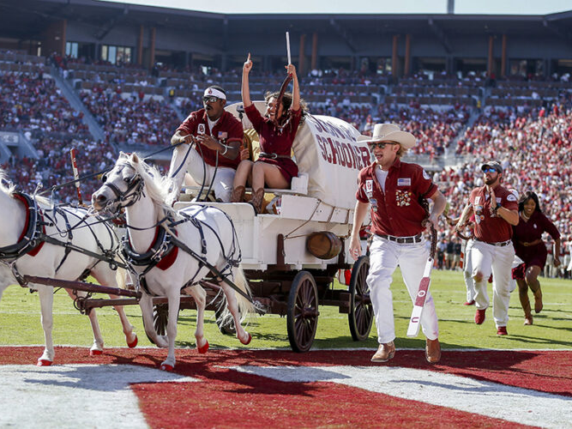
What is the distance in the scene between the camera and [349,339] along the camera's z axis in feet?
39.7

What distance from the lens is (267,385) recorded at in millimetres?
7682

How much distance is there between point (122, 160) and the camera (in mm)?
8182

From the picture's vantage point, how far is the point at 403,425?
6178 millimetres

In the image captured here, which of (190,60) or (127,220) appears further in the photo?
(190,60)

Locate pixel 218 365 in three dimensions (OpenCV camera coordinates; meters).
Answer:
(-0.66, 1.46, 8.85)

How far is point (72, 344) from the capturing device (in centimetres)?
1009

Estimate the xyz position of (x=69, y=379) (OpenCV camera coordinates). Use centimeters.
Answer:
(-178, 135, 746)

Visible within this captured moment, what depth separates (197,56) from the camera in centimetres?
6482

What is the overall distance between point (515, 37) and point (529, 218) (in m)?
49.4

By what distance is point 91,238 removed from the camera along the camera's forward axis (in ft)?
29.8

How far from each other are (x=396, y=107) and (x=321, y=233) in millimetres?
44369

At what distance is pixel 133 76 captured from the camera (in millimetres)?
57844

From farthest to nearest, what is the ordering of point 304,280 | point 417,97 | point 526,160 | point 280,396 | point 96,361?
point 417,97
point 526,160
point 304,280
point 96,361
point 280,396

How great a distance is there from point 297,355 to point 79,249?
275 centimetres

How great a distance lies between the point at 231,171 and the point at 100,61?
5161cm

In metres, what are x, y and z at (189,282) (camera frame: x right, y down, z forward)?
(-0.93, 0.66, 8.83)

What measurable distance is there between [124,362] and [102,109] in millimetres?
46442

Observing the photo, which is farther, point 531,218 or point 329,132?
point 531,218

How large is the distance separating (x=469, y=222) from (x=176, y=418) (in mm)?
7991

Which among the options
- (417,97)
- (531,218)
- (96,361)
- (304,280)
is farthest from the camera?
(417,97)

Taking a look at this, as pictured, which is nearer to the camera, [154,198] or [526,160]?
[154,198]

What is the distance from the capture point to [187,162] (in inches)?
415
